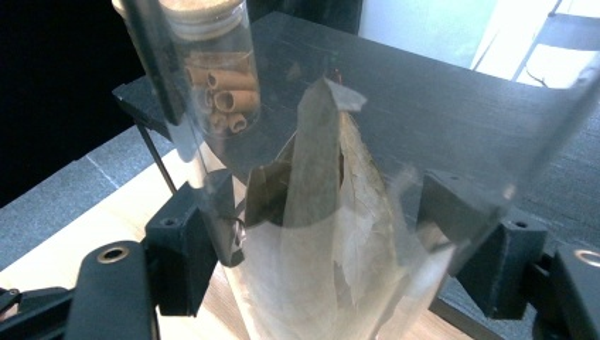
What's the distance to the spot at pixel (105, 126) from the camera position?
Answer:
Relative to the camera, the spot at pixel (105, 126) sits at a depth of 46.6 in.
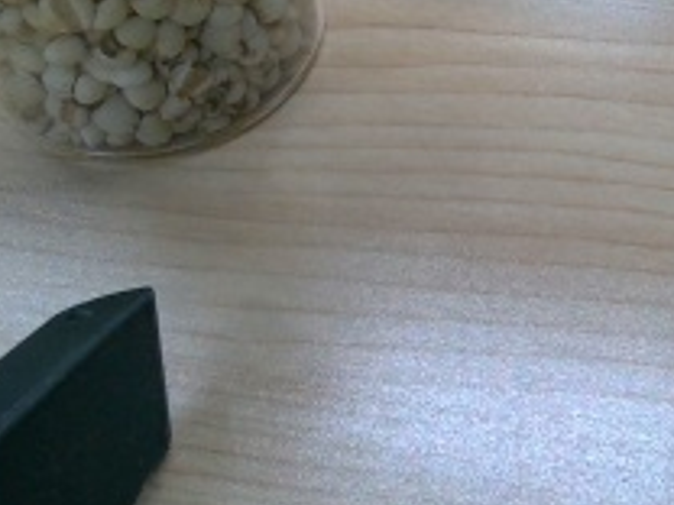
What's the distance to the spot at pixel (656, 403) from the camera position?
Answer:
Relative to the camera, the spot at pixel (656, 403) sits at a depth of 3.8 in.
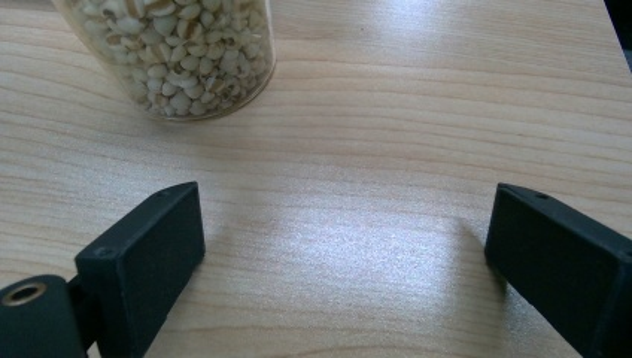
What's the distance to the spot at pixel (532, 230) from the camera position?
Answer:
Relative to the camera, the spot at pixel (532, 230) sits at a depth of 2.8 in.
